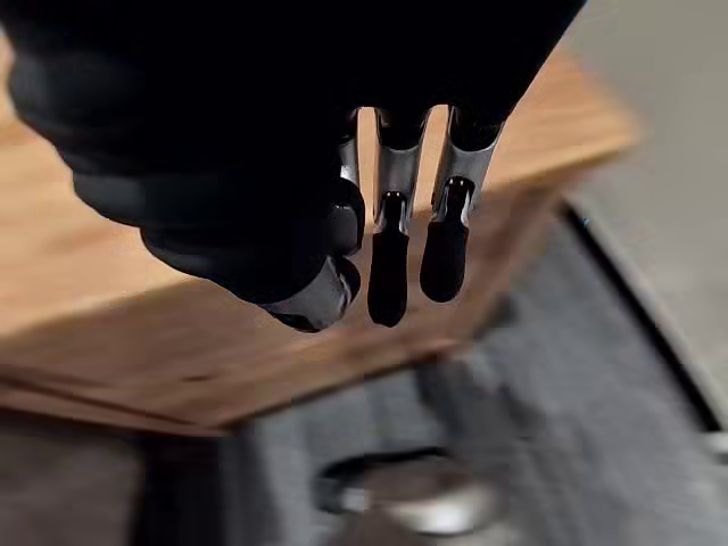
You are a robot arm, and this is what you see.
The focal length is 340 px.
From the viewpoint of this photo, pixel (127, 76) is 0.046 metres away.
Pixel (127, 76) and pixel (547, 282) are 0.683 metres apart.
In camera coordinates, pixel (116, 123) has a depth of 0.050 metres.
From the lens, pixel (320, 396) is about 0.591 metres away.
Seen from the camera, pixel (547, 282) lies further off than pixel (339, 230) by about 0.502 metres.
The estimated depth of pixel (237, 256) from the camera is 0.073 metres.
